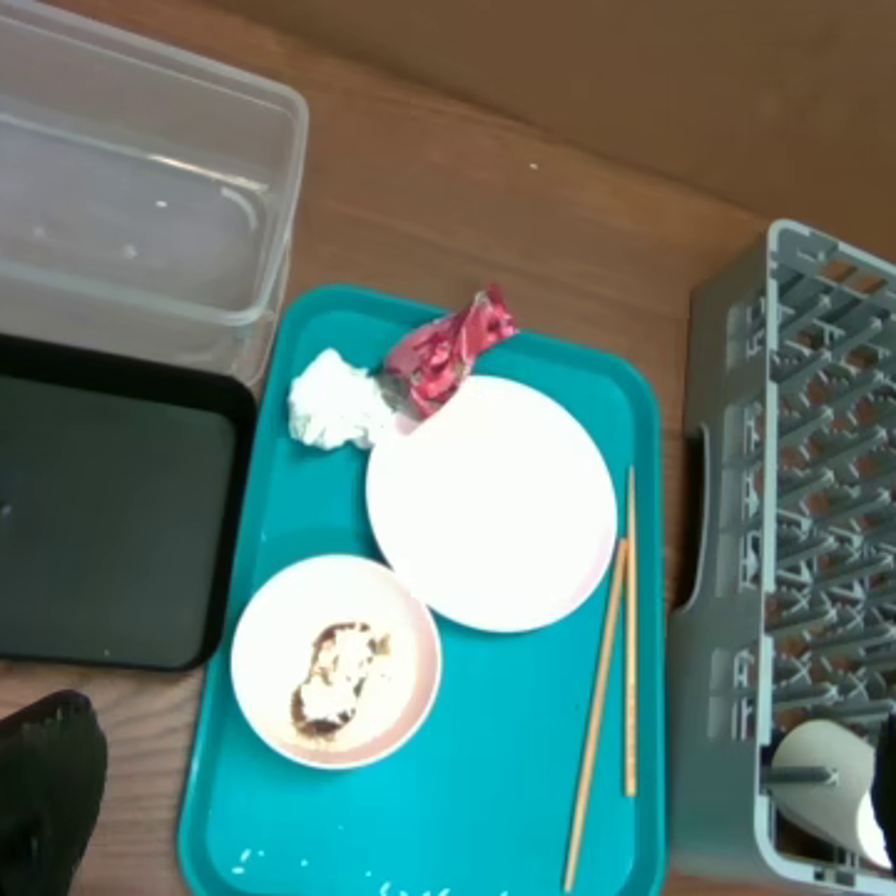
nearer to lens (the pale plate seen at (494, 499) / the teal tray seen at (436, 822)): The teal tray.
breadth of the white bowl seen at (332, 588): 12 centimetres.
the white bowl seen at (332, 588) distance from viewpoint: 49 centimetres.
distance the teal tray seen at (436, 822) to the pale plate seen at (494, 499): 22 centimetres.
